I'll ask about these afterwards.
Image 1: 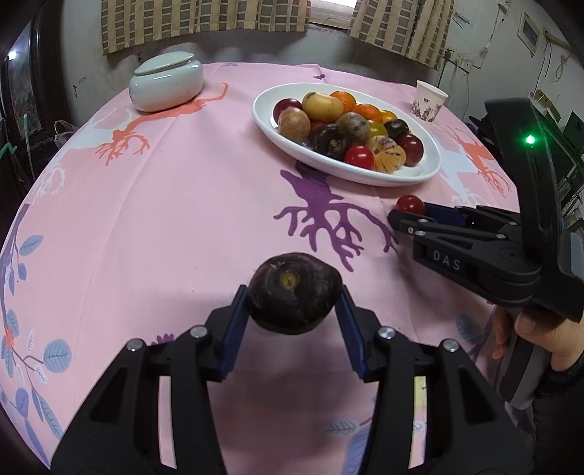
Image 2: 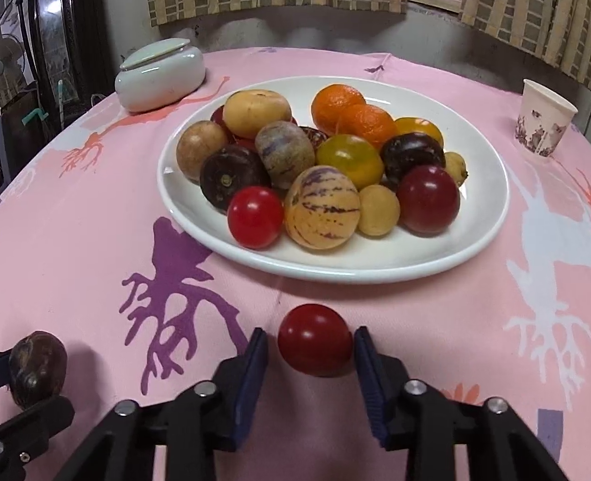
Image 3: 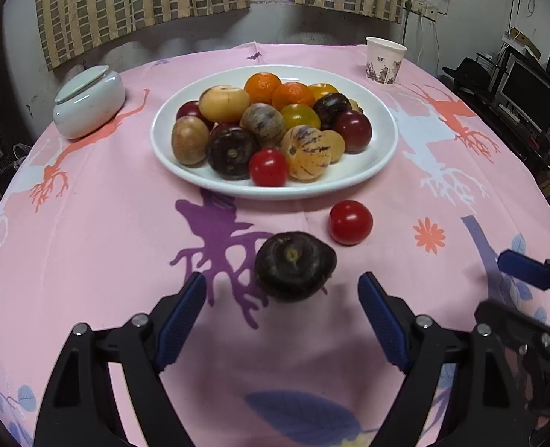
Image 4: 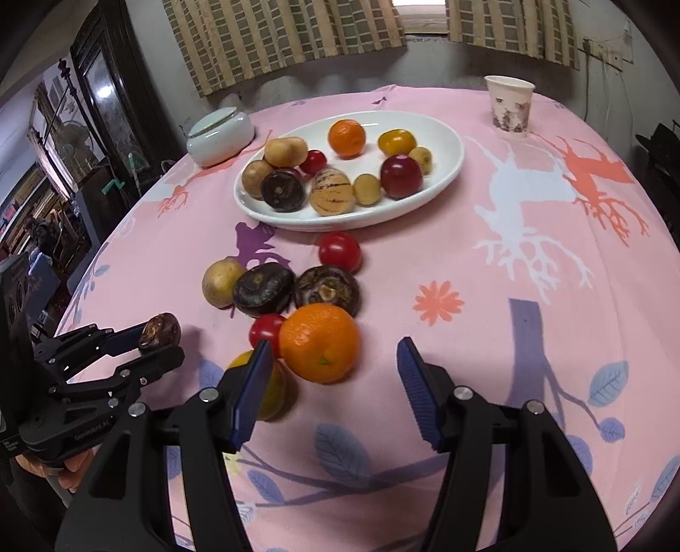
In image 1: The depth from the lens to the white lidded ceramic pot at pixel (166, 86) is 10.0 in.
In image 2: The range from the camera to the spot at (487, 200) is 6.0 in.
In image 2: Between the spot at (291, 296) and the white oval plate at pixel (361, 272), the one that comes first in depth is the white oval plate at pixel (361, 272).
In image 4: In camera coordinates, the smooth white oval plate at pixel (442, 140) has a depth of 9.9 in.
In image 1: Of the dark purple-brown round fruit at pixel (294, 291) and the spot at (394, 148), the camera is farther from the spot at (394, 148).
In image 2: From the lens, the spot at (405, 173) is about 6.2 in away.
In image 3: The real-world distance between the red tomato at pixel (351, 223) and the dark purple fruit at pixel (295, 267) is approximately 2.0 in.
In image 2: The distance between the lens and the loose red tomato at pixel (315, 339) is 4.1 in.
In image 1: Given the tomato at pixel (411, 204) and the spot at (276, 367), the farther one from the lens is the tomato at pixel (411, 204).
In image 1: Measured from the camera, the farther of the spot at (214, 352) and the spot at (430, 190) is the spot at (430, 190).
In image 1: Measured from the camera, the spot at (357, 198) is 8.2 in away.
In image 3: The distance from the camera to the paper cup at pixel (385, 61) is 10.8 in.
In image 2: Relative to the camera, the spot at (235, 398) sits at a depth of 2.9 in.
